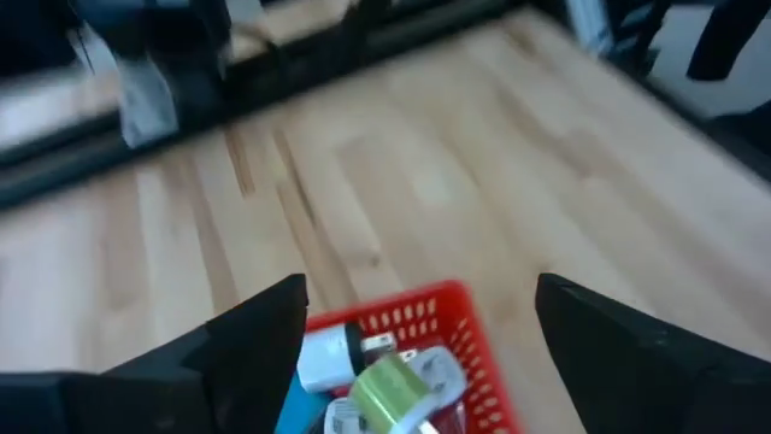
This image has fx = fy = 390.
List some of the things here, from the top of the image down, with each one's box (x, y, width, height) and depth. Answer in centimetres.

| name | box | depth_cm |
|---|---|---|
| red plastic basket | [307, 281, 213, 153] | 21.7 |
| green cylindrical container | [349, 353, 91, 81] | 17.7 |
| blue plastic object | [275, 373, 56, 61] | 19.8 |

